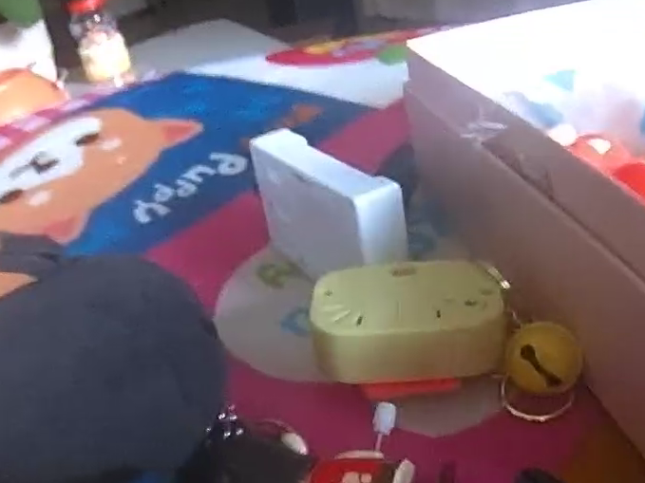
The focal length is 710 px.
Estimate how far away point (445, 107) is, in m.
0.237
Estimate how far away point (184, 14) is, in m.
3.378
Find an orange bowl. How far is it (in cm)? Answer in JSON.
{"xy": [2, 101], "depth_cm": 70.9}
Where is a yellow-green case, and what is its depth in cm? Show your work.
Location: (404, 314)
Endpoints: (310, 327), (508, 317)
Apparent size = sqrt((508 - 310)^2 + (327 - 317)^2) = 198 px
Real size ≈ 5.5 cm
Depth = focal length * real size / apparent size = 710 * 5.5 / 198 = 19.7 cm
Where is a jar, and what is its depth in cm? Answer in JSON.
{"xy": [102, 46], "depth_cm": 108.5}
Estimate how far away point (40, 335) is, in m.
0.160
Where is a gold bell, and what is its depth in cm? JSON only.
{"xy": [540, 355], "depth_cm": 18.1}
